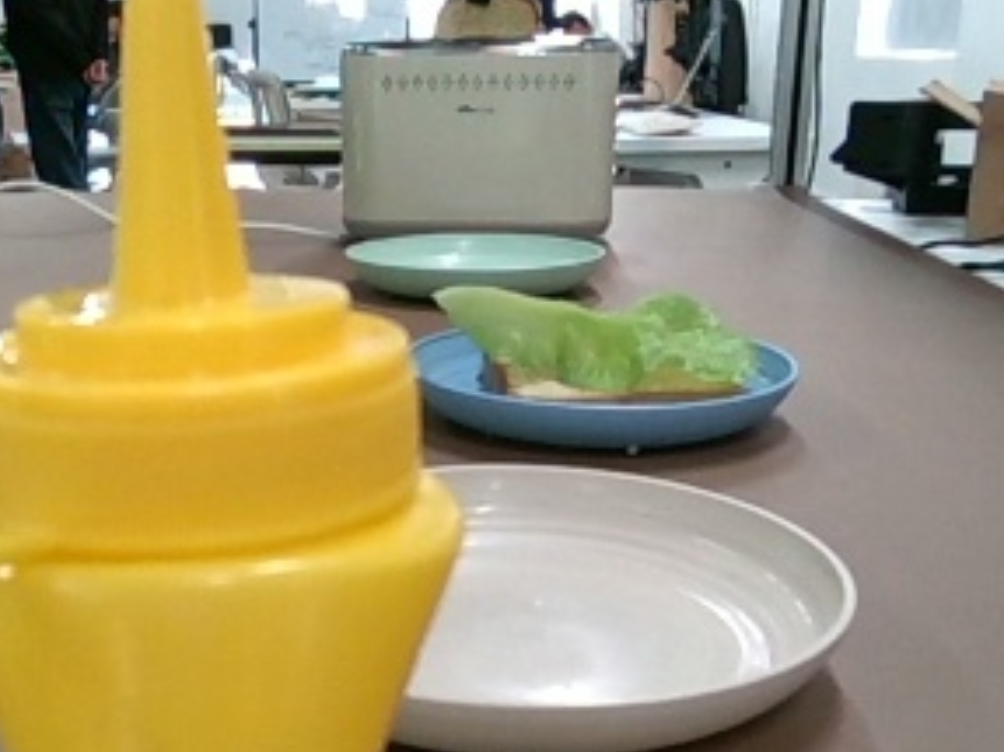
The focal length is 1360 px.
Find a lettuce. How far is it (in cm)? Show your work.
Position in the image: (662, 344)
Opposite edges: (468, 338), (755, 348)
Size in the image = √((755 - 468)² + (348 - 338)²) = 287 px
Real size ≈ 14.6 cm
Distance = focal length · real size / size in the image = 1360 · 14.6 / 287 = 69.2 cm
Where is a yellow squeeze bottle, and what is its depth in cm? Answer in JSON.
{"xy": [187, 431], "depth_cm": 9.7}
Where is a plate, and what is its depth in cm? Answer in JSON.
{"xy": [624, 613], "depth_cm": 42.9}
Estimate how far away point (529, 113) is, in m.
1.196
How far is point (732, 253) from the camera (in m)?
1.202
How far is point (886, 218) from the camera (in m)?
1.496
